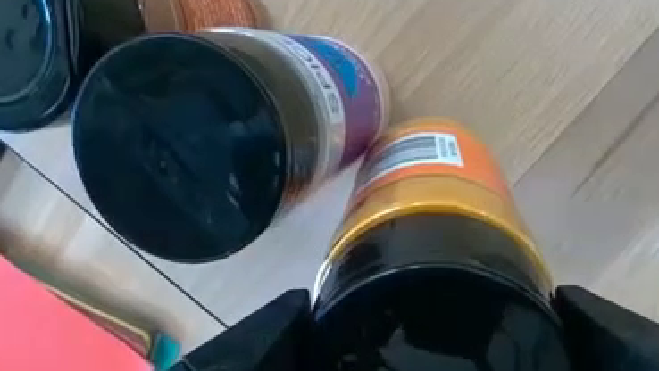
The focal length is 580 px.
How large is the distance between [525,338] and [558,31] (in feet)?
0.451

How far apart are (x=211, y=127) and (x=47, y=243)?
25.0cm

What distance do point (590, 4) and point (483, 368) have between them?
0.146 metres

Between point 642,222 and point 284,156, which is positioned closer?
point 284,156

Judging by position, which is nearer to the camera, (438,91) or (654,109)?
(438,91)

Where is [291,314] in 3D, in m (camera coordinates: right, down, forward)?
(-0.006, 0.020, 0.091)

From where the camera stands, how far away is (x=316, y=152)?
11.9 cm

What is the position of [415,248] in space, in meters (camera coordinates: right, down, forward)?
(0.013, 0.010, 0.088)

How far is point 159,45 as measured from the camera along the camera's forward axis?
0.105 m

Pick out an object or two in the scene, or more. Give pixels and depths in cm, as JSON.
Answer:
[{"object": "orange-labelled jar", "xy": [442, 325], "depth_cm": 8.3}, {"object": "dark jar", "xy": [24, 13], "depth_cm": 11.7}, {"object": "blue-labelled jar", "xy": [231, 129], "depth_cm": 10.5}]

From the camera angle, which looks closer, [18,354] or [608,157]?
[608,157]

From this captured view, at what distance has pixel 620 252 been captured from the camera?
0.239 metres

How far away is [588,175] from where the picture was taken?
0.236 metres

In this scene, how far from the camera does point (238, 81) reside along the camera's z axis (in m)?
0.104

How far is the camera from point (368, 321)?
0.085 m

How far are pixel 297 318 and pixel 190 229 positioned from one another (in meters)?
0.032

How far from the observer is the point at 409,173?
122 mm

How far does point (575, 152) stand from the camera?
23.6 centimetres
